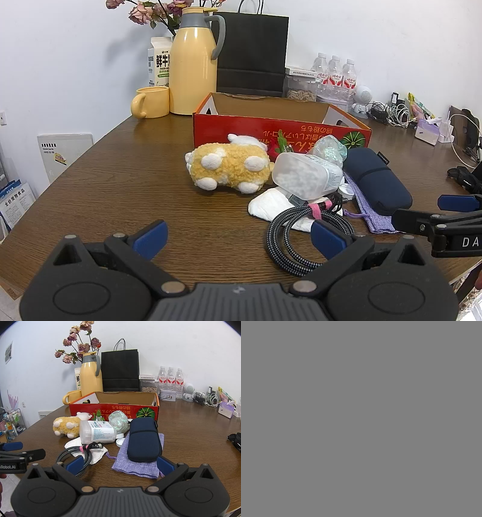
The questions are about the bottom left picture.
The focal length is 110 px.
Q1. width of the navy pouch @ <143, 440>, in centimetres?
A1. 7.0 centimetres

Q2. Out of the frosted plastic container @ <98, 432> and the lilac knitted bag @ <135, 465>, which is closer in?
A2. the lilac knitted bag

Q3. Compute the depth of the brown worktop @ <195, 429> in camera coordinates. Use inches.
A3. 13.0 inches

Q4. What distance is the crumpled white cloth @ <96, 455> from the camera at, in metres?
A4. 0.238 metres

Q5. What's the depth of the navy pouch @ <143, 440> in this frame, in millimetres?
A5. 239 millimetres

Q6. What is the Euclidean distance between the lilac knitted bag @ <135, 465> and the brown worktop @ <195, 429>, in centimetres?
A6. 27.2 centimetres

